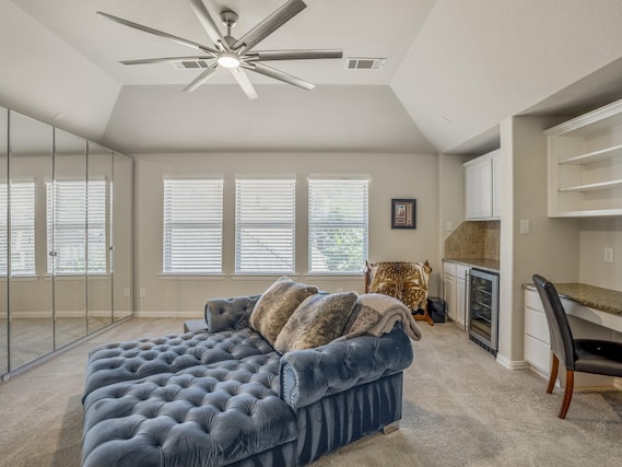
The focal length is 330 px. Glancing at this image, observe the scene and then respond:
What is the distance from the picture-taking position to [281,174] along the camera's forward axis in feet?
16.4

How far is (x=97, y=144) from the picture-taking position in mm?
4162

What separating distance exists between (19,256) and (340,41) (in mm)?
3526

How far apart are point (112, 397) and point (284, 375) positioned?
893mm

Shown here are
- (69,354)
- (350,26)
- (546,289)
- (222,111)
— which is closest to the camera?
(546,289)

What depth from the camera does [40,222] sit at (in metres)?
3.30

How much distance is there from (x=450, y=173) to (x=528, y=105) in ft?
6.86

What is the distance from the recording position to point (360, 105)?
424 cm

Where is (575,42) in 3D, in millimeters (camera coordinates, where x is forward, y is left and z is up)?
(2097, -1699, 1228)

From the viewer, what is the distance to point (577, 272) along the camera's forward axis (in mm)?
3125

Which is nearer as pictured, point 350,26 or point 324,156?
point 350,26

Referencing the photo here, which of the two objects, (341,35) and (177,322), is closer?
(341,35)

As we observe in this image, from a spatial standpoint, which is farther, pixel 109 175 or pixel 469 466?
pixel 109 175

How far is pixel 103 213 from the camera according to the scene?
426 centimetres

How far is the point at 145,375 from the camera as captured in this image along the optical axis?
2.04m

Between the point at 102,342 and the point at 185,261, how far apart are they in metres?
1.50

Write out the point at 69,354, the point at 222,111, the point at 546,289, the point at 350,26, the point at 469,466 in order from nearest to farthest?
the point at 469,466 < the point at 546,289 < the point at 350,26 < the point at 69,354 < the point at 222,111

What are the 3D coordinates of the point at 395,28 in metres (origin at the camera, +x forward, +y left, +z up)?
(2.85, -0.73, 1.77)

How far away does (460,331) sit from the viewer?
421 centimetres

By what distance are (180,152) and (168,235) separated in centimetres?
126

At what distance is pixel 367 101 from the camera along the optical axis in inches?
165

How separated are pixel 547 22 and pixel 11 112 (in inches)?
168

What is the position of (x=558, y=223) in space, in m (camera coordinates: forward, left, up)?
(3.11, -2.35, 0.09)
